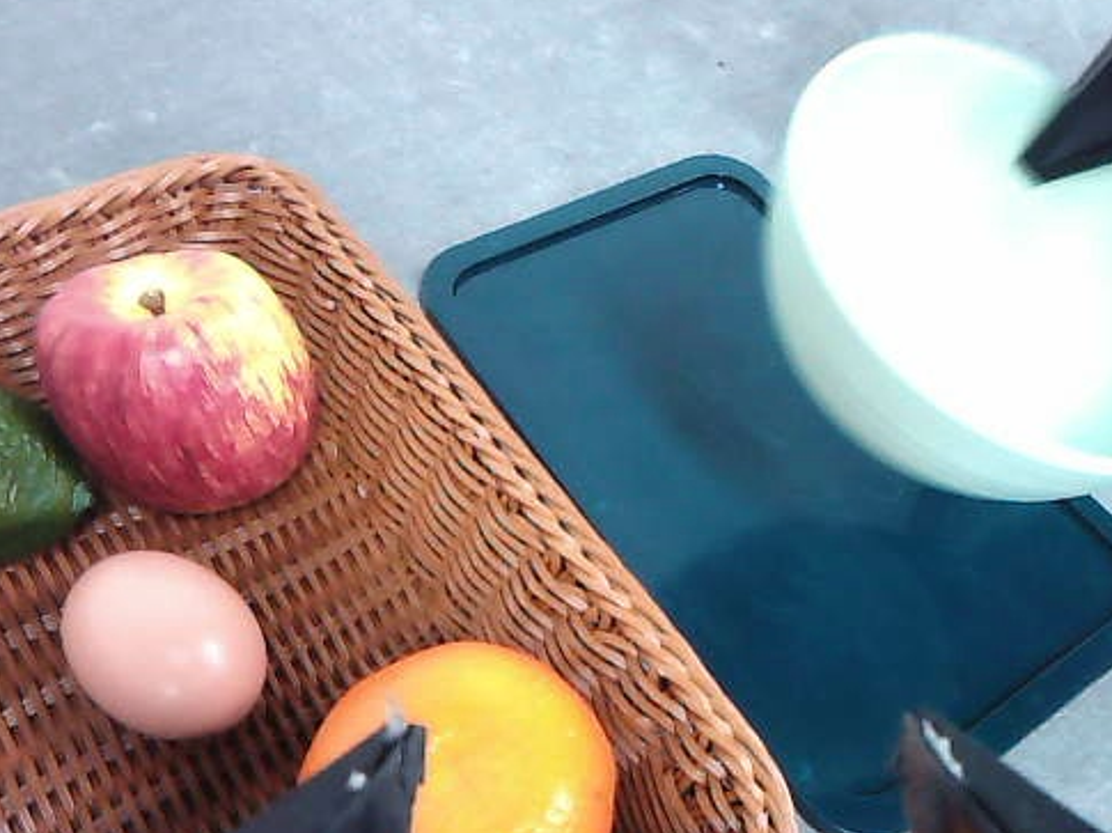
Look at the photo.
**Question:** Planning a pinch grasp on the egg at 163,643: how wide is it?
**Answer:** Approximately 5.7 cm.

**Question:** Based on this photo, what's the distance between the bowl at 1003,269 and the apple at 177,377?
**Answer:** Close to 25.0 cm.

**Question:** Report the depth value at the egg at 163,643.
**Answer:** The camera is 26.7 cm from the egg at 163,643.

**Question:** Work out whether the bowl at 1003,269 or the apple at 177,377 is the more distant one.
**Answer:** Probably the bowl.

